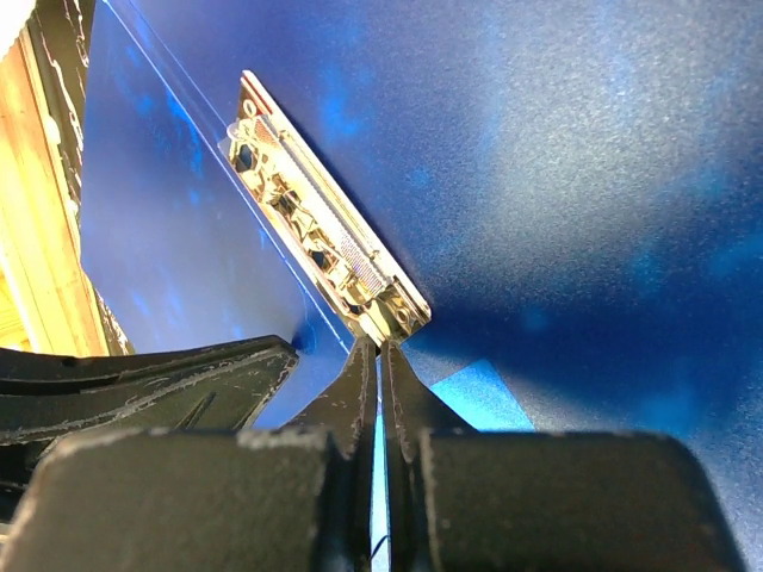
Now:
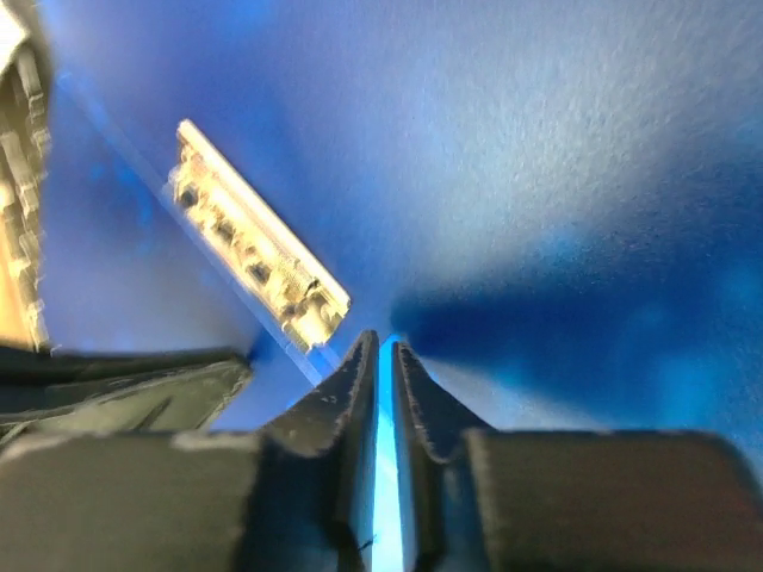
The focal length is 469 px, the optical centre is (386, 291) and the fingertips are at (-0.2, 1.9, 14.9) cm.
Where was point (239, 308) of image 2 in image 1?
[293, 287]
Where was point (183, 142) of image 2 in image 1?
[245, 95]
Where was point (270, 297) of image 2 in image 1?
[332, 286]
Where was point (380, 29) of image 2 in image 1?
out of view
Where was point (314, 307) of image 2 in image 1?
[387, 306]
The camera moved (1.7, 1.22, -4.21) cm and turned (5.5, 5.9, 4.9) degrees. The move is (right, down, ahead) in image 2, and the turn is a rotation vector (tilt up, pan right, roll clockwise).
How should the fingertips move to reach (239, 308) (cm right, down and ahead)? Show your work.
Same point in image 1: (293, 287)
Lens distortion: small
Without the rotation = (293, 287) rotated by (-5.5, -5.9, -4.9) degrees = (243, 343)
Disparity in y = 343 - 308 = 35 px
Pixels from centre = 343 - 291 = 52 px
Depth = (focal length · move down - pixels from centre · move ahead) / disparity = (469 · 1.22 - 52 · (-4.21)) / 35 = (572.18 - (-218.92)) / 35 = 791.1 / 35 = 22.6 cm
Right of the camera = (x - centre x) · depth / focal length = (239 - 386) · 22.6 / 469 = -7.1 cm
Down from the camera = (y - centre y) · depth / focal length = (308 - 291) · 22.6 / 469 = 0.8 cm
Offset = (right, down, depth) - fingertips = (-7.1, 0.8, 22.6) - (-0.2, 1.9, 14.9) = (-6.9, -1.1, 7.7) cm
Would the fingertips close on that exact spot? no
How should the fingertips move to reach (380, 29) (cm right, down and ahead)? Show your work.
Same point in image 1: out of view, so can't triangulate
Depth ≈ 13.5 cm
Right of the camera = (x - centre x) · depth / focal length = (380 - 386) · 13.5 / 469 = -0.2 cm
Down from the camera = (y - centre y) · depth / focal length = (29 - 291) · 13.5 / 469 = -7.5 cm
Offset = (right, down, depth) - fingertips = (-0.2, -7.5, 13.5) - (-0.2, 1.9, 14.9) = (0.0, -9.4, -1.4) cm
Would the fingertips close on that exact spot? no
